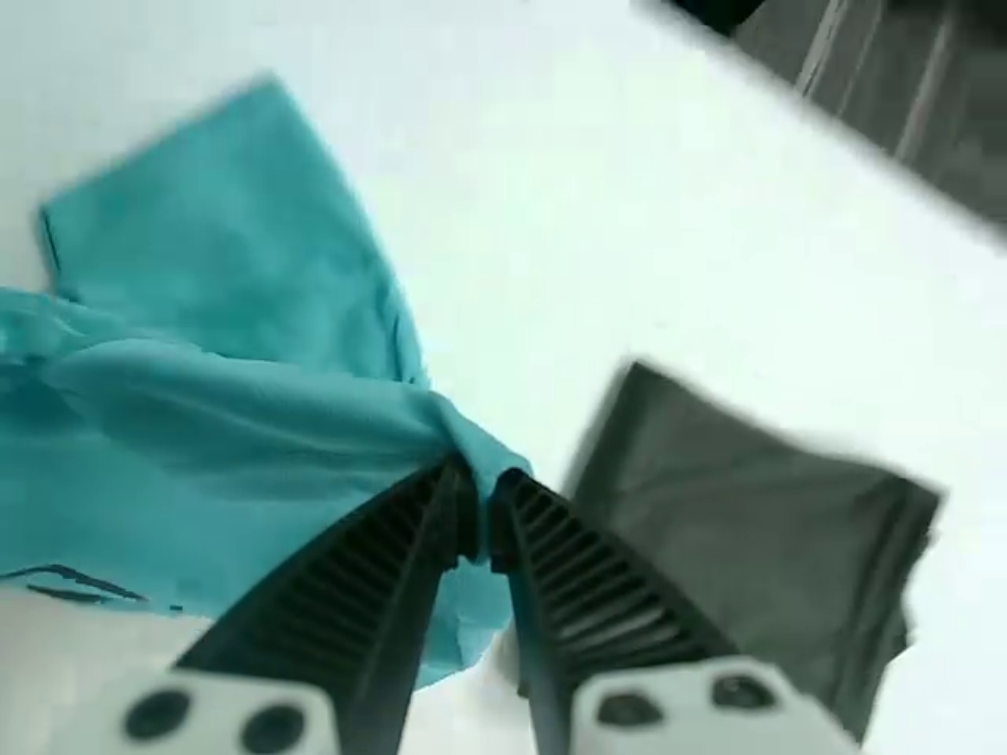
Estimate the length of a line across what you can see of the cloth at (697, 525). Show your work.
Physical size ~ 17.1 cm
Edge pixels: (582, 474), (905, 619)
Apparent size = sqrt((905 - 582)**2 + (619 - 474)**2) = 354 px
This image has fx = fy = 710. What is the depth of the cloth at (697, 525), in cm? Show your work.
Distance from the camera = focal length * physical size / apparent size = 710 * 17.1 / 354 = 34.3 cm
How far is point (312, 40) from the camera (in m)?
0.33
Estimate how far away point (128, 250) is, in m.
0.30
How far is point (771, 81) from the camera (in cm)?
132.8
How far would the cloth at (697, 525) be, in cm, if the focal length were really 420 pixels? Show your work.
Distance from the camera = focal length * physical size / apparent size = 420 * 17.1 / 354 = 20.3 cm
